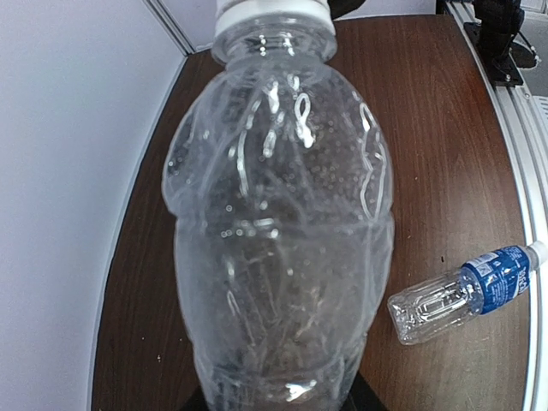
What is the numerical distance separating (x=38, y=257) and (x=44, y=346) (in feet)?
0.536

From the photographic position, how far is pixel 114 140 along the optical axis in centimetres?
53.4

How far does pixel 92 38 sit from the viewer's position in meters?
0.442

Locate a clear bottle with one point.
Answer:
(282,241)

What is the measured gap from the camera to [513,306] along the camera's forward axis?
266 mm

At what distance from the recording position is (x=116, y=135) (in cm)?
54.1

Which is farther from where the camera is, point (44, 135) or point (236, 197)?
point (44, 135)

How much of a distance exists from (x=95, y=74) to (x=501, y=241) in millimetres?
769

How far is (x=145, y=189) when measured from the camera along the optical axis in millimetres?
544

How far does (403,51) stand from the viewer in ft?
1.546

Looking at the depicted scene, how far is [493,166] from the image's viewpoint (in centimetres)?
33.8

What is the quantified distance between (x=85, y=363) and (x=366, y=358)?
20.63 inches

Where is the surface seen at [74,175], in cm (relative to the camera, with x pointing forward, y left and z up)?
(44.8, 39.1, 7.4)

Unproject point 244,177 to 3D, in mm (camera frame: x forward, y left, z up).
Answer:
(54, 7, 7)

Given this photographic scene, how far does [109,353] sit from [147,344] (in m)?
0.110

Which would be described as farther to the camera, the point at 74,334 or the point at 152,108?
the point at 152,108

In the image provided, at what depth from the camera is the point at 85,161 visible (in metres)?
0.469

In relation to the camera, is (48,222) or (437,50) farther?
(437,50)
